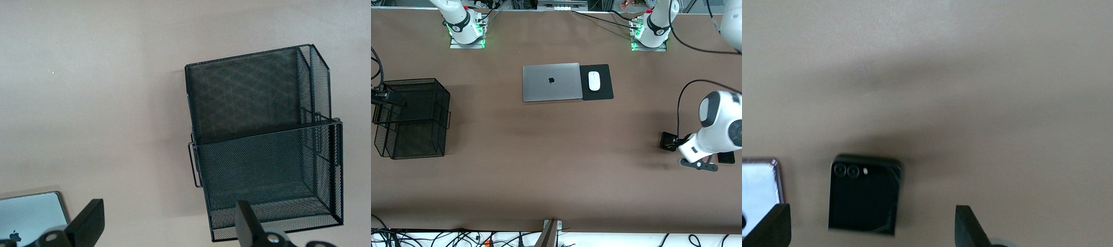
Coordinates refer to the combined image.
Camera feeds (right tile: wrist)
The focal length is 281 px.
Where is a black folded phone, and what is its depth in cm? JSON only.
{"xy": [864, 195], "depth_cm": 28.4}
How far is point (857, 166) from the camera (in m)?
0.276
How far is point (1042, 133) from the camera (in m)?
0.280
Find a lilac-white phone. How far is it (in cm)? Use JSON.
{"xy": [744, 195], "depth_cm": 28.9}
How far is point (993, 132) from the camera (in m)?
0.281
